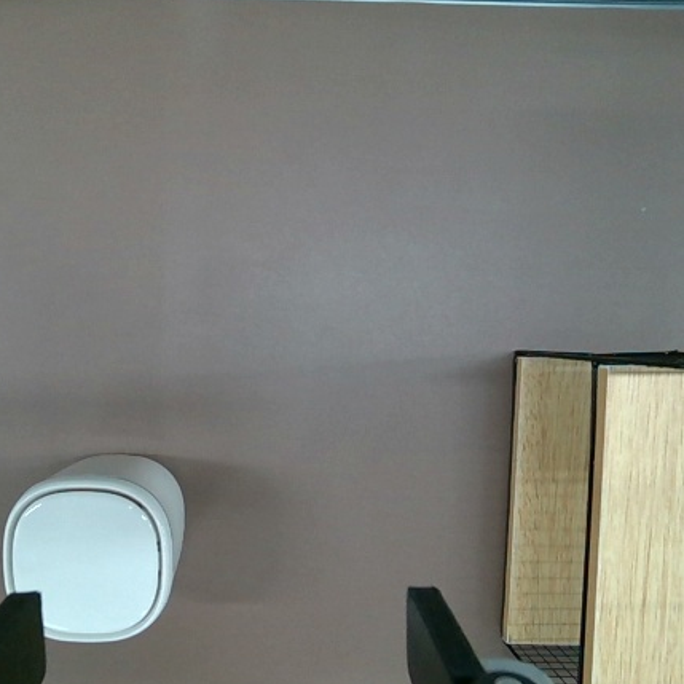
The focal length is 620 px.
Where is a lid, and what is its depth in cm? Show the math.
Position in the image: (83, 547)
Edge pixels: (10, 566), (161, 566)
Size in pixels = 161 - 10 = 151 px
True size ≈ 11.7 cm
Depth = focal length · true size / size in pixels = 620 · 11.7 / 151 = 48.0 cm
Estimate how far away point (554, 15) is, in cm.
58.1
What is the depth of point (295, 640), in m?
0.63
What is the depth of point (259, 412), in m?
0.61
